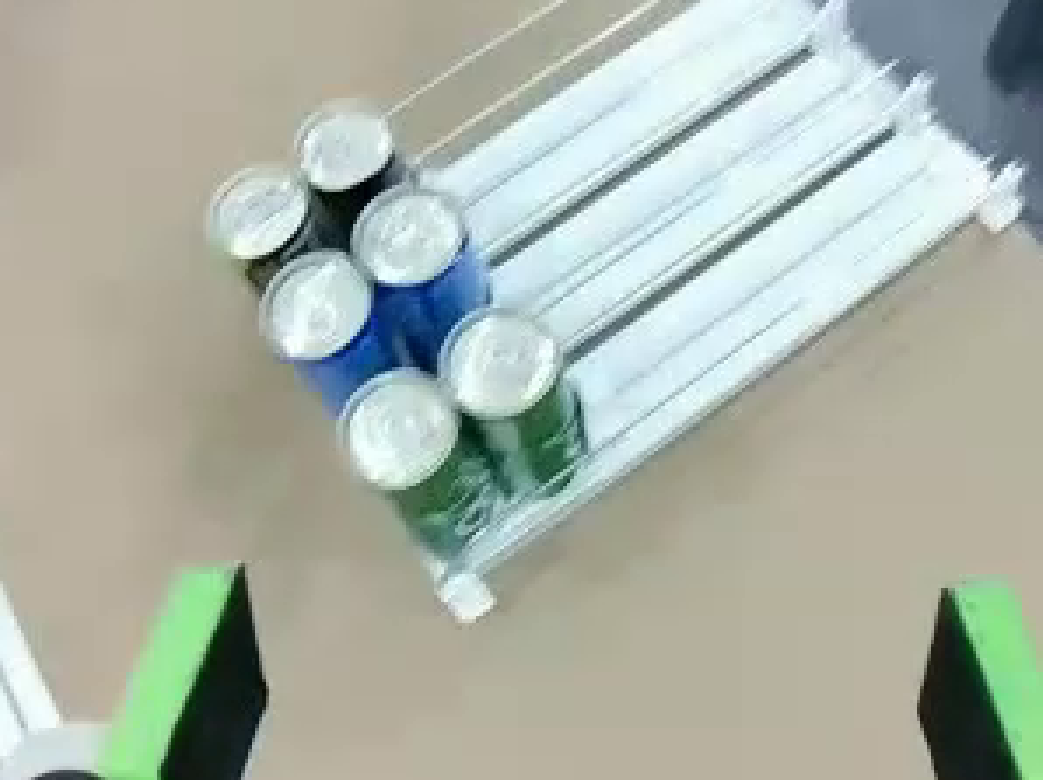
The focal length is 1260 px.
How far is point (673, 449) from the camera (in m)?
0.659
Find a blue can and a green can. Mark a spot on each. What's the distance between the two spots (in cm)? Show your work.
Blue can: pixel (414, 250), depth ≈ 57.0 cm
Green can: pixel (509, 383), depth ≈ 53.7 cm
Difference across the image ≈ 7.2 cm
Depth difference = 57.0 - 53.7 = 3.3 cm
Distance = sqrt(difference across the image^2 + depth difference^2) = sqrt(7.2^2 + 3.3^2) = 7.9 cm
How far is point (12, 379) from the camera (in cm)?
72.8
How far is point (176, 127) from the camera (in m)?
0.797
